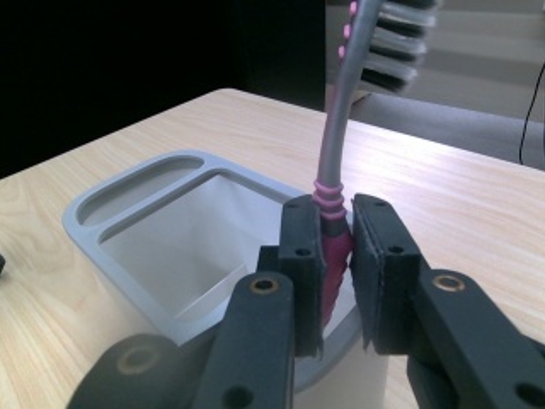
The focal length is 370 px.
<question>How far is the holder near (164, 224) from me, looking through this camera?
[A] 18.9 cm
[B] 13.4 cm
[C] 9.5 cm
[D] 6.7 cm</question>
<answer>A</answer>
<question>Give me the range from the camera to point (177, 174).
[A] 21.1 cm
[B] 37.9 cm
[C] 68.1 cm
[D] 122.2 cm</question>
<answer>A</answer>
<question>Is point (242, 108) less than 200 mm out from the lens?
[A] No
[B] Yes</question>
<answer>A</answer>
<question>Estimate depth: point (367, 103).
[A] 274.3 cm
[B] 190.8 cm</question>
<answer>B</answer>
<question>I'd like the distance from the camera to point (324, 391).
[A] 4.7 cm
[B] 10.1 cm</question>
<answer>B</answer>
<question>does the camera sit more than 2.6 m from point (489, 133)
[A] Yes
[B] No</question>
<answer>B</answer>
